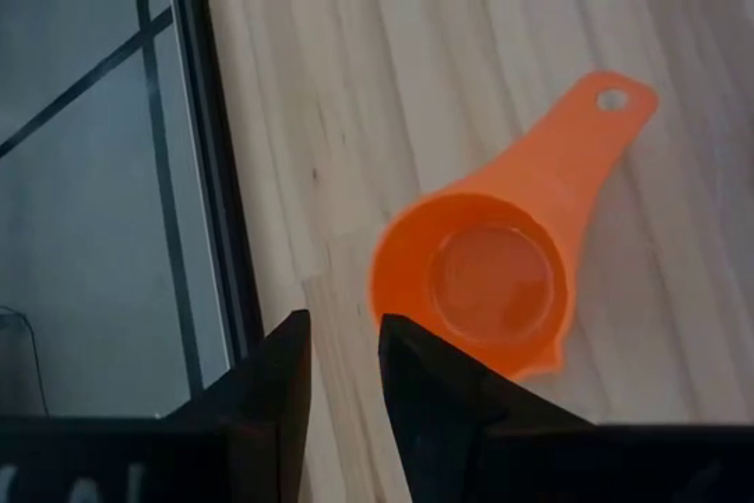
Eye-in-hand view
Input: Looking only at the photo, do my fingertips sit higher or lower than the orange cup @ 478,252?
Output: lower
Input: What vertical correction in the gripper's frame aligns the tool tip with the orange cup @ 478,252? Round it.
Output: down: 0.02 m
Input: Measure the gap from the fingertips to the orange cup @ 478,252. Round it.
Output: 0.15 m
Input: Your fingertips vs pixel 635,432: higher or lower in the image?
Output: higher
